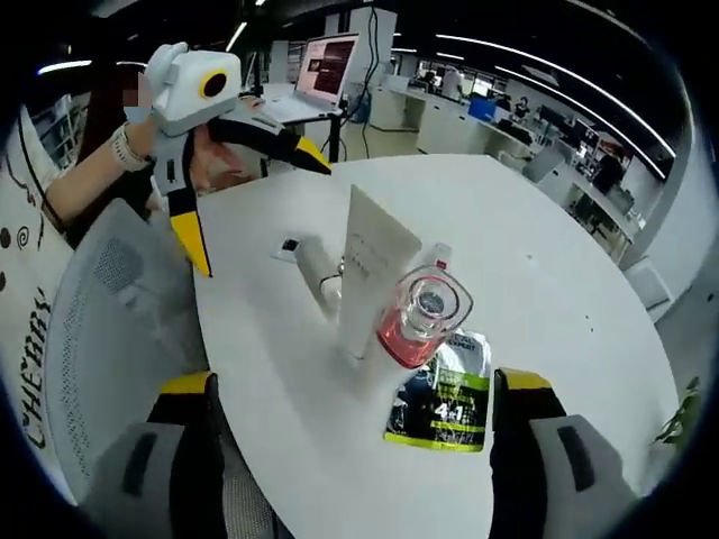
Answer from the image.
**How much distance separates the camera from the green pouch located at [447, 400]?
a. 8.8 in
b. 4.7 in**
a. 8.8 in

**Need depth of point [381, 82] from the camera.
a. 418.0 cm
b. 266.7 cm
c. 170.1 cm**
b. 266.7 cm

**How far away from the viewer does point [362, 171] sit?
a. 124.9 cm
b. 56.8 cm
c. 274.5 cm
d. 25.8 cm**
b. 56.8 cm

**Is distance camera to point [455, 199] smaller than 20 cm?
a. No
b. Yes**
a. No

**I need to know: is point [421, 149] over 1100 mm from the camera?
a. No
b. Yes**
b. Yes

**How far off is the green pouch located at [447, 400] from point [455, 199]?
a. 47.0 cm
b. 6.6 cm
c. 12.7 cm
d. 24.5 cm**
a. 47.0 cm

